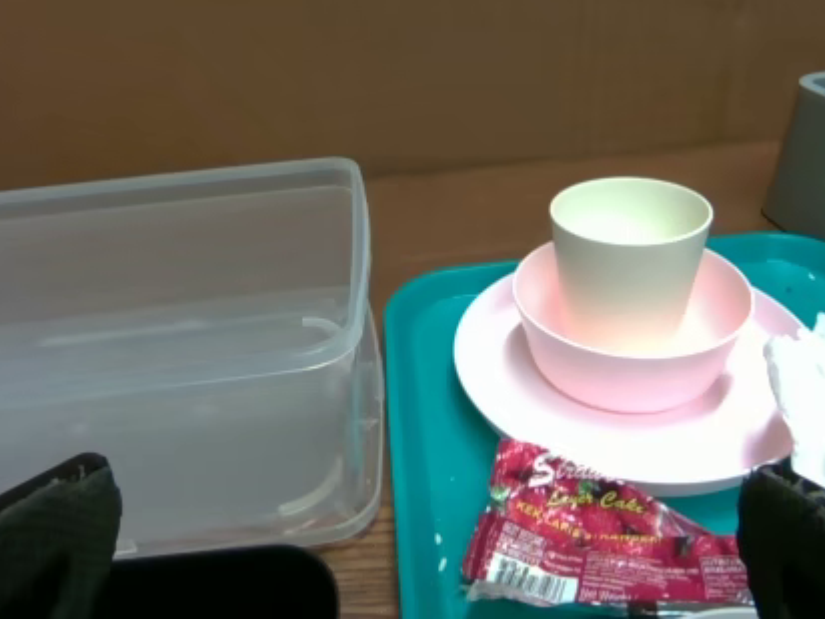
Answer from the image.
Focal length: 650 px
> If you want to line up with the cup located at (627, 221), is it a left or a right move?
Hmm, right.
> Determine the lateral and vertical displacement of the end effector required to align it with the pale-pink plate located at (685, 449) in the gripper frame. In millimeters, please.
Go 115 mm right and 135 mm down.
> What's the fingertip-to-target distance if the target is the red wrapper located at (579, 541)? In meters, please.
Around 0.187 m, I'd say.
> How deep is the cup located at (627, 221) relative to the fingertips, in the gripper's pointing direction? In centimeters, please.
Still 24.6 cm.
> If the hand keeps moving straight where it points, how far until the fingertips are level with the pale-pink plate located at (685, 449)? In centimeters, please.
Something like 15.8 cm.
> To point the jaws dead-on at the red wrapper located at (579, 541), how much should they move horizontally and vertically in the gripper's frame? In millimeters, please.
It's 58 mm right and 140 mm down.
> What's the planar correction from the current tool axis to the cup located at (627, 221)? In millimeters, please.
The gripper should go 102 mm right and 60 mm down.
